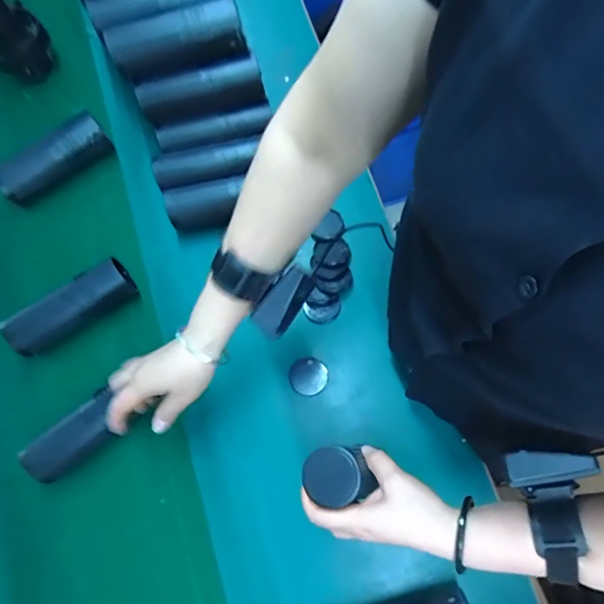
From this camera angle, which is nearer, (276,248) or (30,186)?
(276,248)

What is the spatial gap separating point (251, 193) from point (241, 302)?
3.89 inches

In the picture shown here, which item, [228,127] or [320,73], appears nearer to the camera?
[320,73]

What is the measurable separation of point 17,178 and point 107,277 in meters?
0.208

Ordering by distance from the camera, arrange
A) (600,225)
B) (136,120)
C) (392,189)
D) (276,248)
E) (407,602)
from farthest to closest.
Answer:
(136,120)
(392,189)
(407,602)
(276,248)
(600,225)

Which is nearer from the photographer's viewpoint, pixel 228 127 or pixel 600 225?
pixel 600 225

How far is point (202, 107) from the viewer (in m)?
0.651

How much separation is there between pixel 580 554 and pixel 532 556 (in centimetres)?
3.3

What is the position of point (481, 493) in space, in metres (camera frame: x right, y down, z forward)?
(0.250, 0.267, 0.570)

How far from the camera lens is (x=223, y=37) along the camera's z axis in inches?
23.83

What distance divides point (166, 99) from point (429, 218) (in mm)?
484

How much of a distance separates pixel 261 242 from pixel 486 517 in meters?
0.303

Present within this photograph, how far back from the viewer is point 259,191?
407 mm

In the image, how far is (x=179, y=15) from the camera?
1.977ft

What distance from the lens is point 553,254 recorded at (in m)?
0.194

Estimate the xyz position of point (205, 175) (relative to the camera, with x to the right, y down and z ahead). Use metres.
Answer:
(-0.127, -0.168, 0.638)

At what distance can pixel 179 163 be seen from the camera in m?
0.639

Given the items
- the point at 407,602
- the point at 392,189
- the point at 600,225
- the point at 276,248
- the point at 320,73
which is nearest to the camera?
the point at 600,225

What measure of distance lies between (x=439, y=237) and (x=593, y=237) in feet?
0.324

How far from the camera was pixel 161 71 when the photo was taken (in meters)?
0.616

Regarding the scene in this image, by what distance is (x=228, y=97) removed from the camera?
652 millimetres

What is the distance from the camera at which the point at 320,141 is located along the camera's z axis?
1.233ft

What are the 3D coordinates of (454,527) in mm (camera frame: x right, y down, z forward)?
(123, 182, 328)
